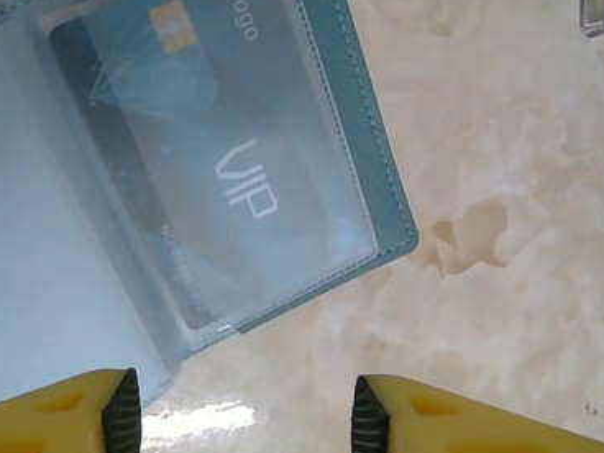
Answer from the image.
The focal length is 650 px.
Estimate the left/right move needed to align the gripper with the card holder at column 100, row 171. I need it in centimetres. 3.4 centimetres left
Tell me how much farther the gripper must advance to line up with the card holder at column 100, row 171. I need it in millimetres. roughly 66 millimetres
